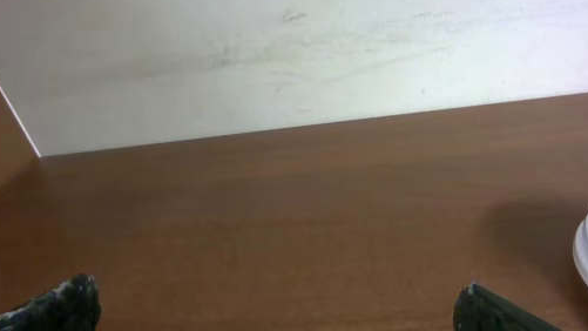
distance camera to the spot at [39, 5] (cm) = 57.6
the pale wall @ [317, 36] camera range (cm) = 56.8
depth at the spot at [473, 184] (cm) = 41.4
